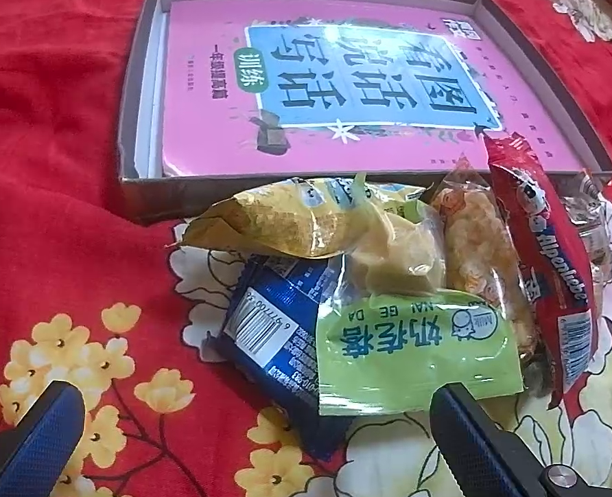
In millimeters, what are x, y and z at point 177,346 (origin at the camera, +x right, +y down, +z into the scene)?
(-53, 41, 168)

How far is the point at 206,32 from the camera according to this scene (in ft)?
0.91

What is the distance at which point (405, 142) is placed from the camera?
0.24 meters

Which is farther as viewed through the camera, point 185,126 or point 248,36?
point 248,36

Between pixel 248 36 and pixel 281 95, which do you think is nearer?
pixel 281 95

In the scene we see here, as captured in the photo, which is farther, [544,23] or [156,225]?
[544,23]

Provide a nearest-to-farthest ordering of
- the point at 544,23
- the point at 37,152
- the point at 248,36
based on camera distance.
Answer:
the point at 37,152 → the point at 248,36 → the point at 544,23

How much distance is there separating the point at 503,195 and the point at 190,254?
0.441ft

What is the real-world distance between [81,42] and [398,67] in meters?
0.23

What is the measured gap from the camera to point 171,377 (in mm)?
160

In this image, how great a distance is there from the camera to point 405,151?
0.24m

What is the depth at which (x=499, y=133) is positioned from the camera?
26.5cm

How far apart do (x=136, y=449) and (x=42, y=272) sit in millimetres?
89

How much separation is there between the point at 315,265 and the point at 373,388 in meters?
0.05

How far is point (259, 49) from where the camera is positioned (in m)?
0.27

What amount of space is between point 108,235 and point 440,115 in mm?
216

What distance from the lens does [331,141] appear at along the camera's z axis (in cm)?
23.7

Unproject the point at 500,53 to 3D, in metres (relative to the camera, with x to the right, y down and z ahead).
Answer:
(0.177, -0.173, 0.322)

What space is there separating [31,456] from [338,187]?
143 millimetres

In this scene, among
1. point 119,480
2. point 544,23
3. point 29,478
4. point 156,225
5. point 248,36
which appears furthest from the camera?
point 544,23

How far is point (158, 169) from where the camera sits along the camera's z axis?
0.21m

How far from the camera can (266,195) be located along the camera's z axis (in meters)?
0.15

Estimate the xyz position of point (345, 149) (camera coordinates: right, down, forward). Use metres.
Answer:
(0.023, -0.055, 0.235)
